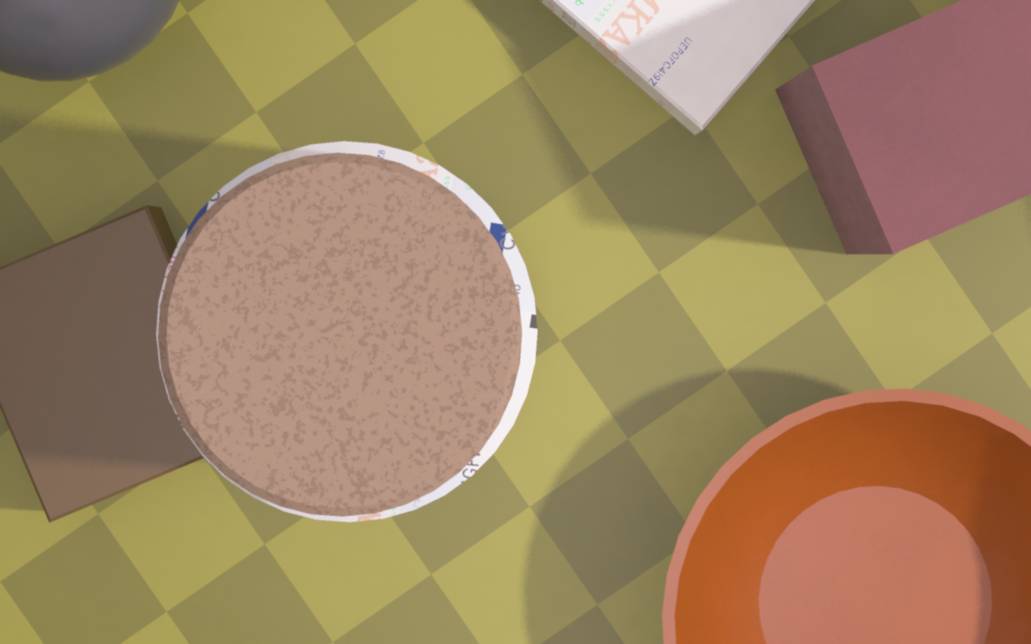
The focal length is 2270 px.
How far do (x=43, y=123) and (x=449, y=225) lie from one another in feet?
0.562

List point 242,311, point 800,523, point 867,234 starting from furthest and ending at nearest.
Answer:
point 800,523
point 867,234
point 242,311

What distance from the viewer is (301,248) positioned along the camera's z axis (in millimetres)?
448

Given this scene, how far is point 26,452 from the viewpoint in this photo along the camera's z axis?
556 millimetres

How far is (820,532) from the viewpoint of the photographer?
0.577 metres

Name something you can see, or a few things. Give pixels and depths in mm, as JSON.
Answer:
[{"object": "box", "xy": [90, 363], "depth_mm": 556}]

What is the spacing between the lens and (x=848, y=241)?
0.566 metres

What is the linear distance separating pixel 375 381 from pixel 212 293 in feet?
0.120

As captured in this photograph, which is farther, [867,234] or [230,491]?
[230,491]

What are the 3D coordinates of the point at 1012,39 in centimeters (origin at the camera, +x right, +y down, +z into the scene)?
(11.1, -6.3, 50.6)

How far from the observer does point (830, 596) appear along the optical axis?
57.8 centimetres

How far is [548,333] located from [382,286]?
0.136m

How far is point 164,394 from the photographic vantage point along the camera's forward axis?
55.6cm

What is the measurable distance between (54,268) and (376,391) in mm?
139

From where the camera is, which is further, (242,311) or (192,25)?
(192,25)

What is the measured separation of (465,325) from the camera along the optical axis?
44.9 centimetres

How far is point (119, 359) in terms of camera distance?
0.556 m

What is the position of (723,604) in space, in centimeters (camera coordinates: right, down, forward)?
(5.2, 7.1, 56.9)
